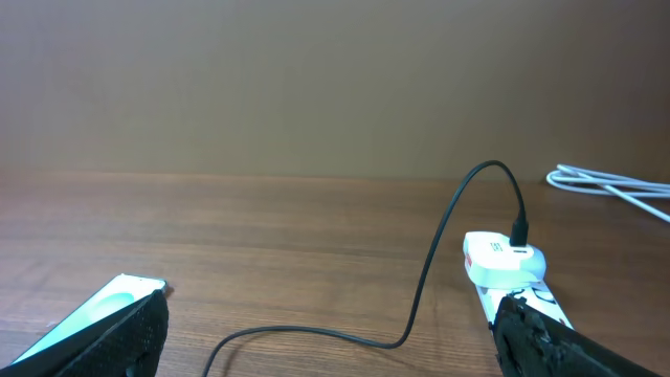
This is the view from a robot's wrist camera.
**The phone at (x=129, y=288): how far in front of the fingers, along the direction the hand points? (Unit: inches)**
Looks like 8.4in.

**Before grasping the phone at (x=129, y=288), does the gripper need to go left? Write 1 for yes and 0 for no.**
1

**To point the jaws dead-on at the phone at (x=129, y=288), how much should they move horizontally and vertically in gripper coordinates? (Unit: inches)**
Shift 8.7in left and 7.1in down.

